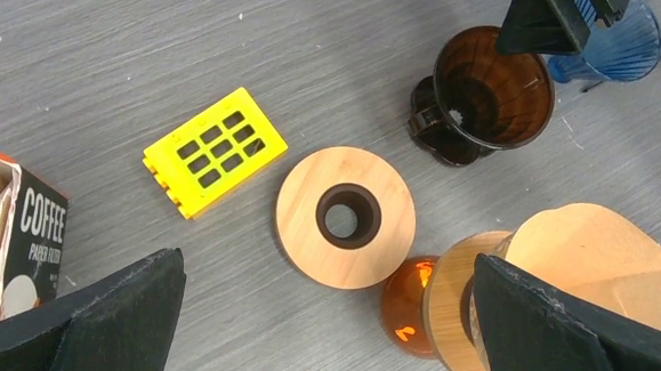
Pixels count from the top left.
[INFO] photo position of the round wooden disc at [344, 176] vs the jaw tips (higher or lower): higher
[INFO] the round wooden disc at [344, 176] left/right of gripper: right
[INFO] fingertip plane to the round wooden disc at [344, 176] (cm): 20.3
